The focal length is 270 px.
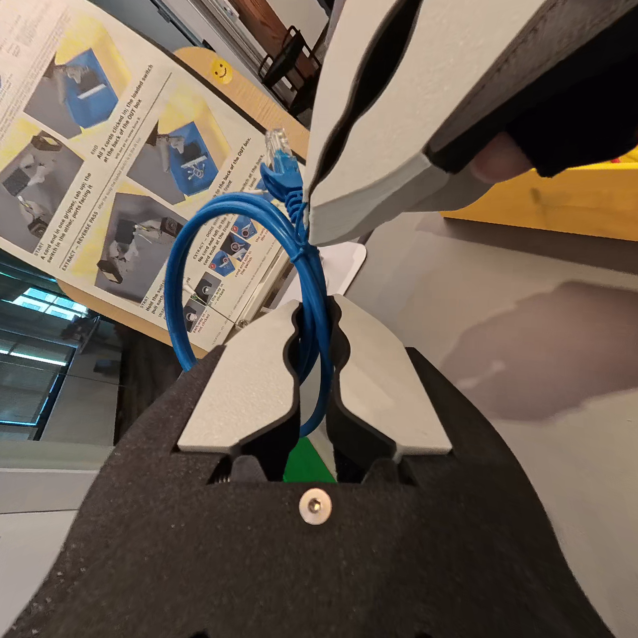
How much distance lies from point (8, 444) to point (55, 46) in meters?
3.53

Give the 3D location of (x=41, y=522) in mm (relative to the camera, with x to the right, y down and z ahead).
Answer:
(-2377, 1743, 2289)

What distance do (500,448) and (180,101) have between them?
0.43 metres

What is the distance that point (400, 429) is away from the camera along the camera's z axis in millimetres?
68

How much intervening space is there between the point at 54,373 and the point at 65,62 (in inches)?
212.91

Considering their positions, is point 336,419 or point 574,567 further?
point 574,567

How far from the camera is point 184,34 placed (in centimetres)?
293.9

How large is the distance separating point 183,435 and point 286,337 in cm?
4.5

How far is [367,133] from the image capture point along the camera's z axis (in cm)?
7.2

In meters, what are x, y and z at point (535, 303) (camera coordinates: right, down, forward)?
(0.212, -0.015, 0.263)

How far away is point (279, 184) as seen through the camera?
4.41 inches

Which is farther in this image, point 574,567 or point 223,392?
point 574,567

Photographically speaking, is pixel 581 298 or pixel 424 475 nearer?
pixel 424 475

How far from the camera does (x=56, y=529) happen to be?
2298 millimetres

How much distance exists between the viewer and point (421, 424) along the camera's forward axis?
0.07 metres

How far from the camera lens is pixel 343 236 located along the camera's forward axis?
96 mm

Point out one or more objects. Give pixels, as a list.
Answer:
- coiled blue ethernet cord [261,218]

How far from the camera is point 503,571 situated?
0.04 m
